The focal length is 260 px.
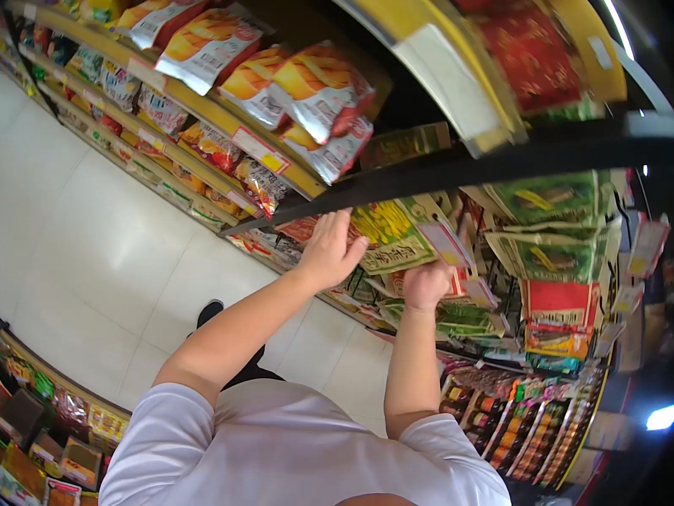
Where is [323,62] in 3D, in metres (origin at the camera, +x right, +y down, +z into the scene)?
(-0.009, -0.215, 0.235)

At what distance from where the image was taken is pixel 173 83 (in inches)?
9.81

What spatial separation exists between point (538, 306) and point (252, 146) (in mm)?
574

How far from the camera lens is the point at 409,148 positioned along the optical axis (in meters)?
0.404

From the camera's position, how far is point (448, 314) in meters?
0.663

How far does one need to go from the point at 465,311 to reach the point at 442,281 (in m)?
0.343

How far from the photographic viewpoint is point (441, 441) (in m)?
0.274

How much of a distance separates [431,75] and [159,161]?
81.3cm

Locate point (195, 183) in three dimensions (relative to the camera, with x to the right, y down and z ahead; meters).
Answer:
(-0.429, -0.216, 0.688)

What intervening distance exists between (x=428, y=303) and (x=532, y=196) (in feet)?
0.781

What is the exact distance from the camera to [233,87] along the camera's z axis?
25.1 centimetres

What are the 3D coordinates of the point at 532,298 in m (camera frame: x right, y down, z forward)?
(0.376, 0.084, 0.385)

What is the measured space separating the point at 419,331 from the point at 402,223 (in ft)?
0.593

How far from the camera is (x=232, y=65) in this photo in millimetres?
240

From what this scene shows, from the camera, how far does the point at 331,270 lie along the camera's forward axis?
0.391 metres

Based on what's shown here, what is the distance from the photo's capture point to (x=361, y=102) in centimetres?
27.7

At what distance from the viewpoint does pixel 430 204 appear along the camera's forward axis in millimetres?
333

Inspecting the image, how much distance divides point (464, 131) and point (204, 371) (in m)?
0.373
